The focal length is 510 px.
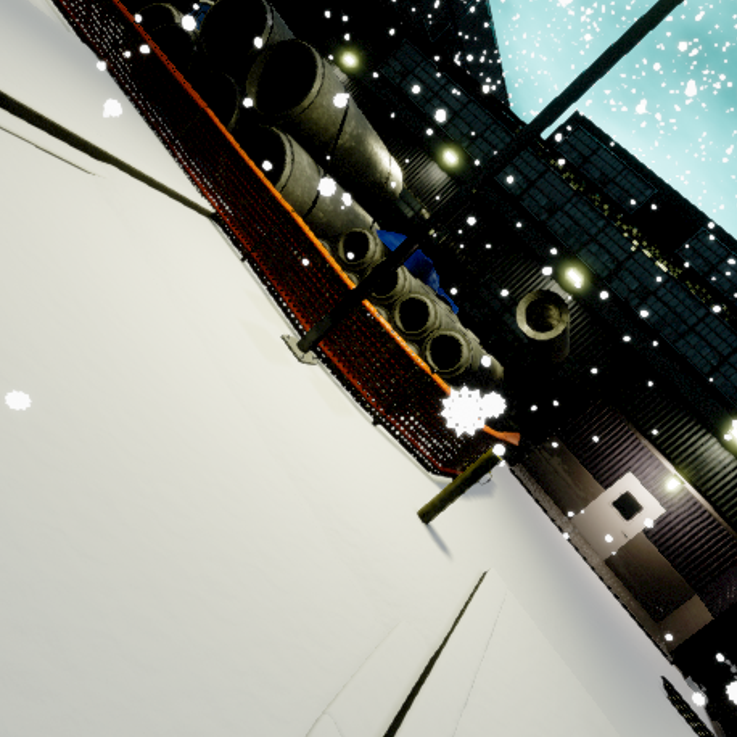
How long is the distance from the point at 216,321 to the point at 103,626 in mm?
4021

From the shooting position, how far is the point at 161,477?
155 inches

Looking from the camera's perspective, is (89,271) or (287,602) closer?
(287,602)

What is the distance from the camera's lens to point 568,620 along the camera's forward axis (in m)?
8.93

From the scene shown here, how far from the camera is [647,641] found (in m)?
13.0

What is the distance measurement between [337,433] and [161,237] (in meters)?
3.45

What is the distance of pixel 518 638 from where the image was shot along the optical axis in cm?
623

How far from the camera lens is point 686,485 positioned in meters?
14.3

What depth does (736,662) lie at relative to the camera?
512 inches

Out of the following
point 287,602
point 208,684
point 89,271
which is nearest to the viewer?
point 208,684

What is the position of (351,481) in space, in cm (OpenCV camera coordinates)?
(-16, 127, 608)

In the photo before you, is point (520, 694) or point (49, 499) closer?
point (49, 499)

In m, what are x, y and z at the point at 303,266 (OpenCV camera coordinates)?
(-1.04, -1.71, 8.47)

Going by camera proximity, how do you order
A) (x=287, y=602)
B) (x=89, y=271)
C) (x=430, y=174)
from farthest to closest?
(x=430, y=174)
(x=89, y=271)
(x=287, y=602)

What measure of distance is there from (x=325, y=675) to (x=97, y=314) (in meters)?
3.47

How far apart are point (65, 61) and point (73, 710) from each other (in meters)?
9.80

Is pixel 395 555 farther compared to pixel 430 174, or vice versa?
pixel 430 174

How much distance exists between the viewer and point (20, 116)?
6.20 m

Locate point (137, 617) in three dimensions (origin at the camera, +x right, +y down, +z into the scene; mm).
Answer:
(-1234, 1330, 3034)

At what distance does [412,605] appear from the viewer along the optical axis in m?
5.17

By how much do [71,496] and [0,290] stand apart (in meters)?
1.80

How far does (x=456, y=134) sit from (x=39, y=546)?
57.9 feet

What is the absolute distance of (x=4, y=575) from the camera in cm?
267
